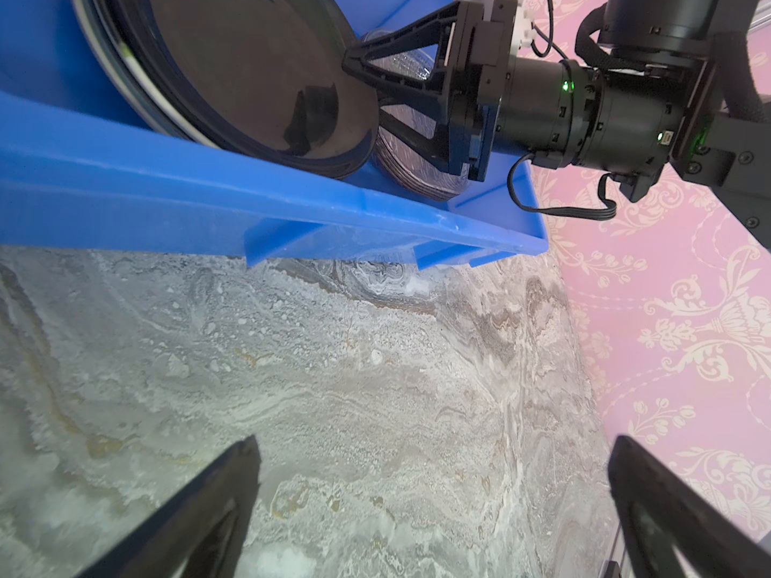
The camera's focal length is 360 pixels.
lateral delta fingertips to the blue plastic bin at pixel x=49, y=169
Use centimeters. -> 7.5 centimeters left
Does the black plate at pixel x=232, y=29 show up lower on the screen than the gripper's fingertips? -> no
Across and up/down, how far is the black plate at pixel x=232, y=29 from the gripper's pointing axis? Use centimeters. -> 10.2 centimeters left / 9.9 centimeters up
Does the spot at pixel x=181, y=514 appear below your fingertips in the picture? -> yes
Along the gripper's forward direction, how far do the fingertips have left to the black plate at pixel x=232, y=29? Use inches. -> 5.9 inches
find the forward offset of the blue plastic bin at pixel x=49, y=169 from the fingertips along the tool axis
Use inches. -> 0.3 inches
